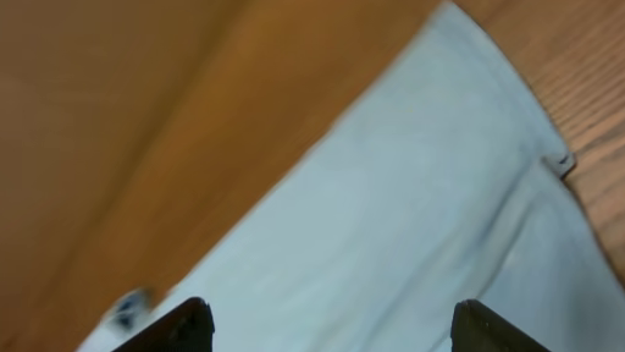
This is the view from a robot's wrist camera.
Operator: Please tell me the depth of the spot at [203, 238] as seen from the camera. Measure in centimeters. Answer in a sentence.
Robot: In camera coordinates, the spot at [203, 238] has a depth of 33.6 centimeters.
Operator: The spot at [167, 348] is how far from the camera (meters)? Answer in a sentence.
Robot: From where the picture was taken, the spot at [167, 348] is about 0.073 meters away.
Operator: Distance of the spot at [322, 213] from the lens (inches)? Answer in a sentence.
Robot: From where the picture was taken, the spot at [322, 213] is about 9.9 inches away.
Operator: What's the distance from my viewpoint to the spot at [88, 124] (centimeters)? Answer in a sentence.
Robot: The spot at [88, 124] has a depth from the camera of 38.4 centimeters.
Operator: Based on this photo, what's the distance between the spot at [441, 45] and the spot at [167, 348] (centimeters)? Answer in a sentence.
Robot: In the real scene, the spot at [441, 45] and the spot at [167, 348] are separated by 19.2 centimeters, point to point.
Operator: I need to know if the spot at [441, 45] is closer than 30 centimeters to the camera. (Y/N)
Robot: Y
